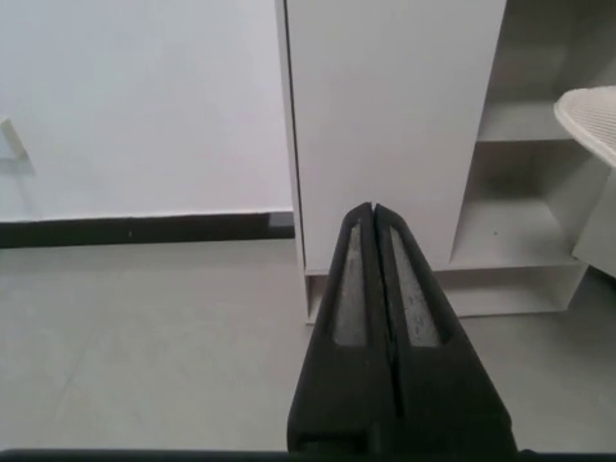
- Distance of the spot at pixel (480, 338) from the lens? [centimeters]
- 67.0 centimeters.
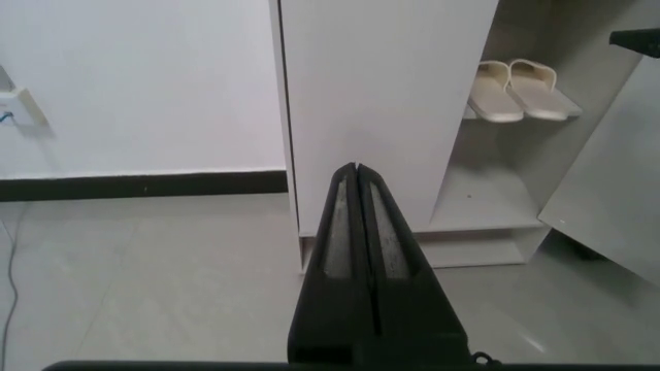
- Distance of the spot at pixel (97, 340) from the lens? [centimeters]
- 55.2 centimeters.
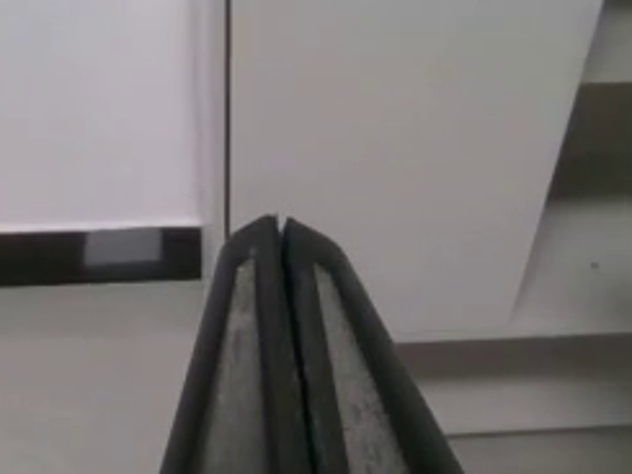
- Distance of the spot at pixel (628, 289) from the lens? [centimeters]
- 72.0 centimeters.
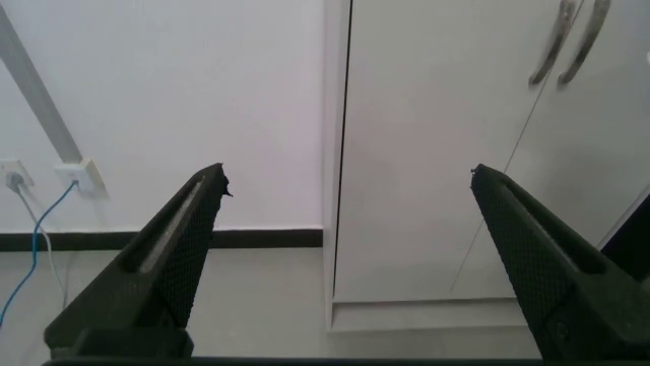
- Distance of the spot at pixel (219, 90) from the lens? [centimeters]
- 59.0 centimeters.
